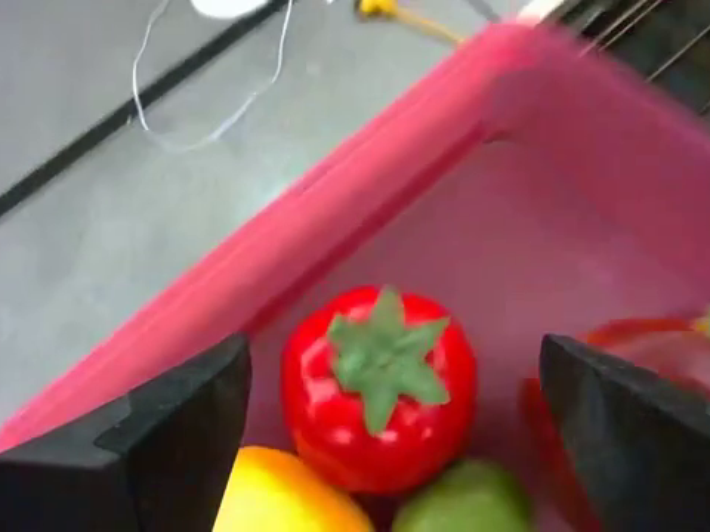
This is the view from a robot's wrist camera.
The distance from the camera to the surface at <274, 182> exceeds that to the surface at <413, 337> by 1.08 m.
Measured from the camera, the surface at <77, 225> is 1.29 m away.
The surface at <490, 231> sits 0.22 m from the camera.
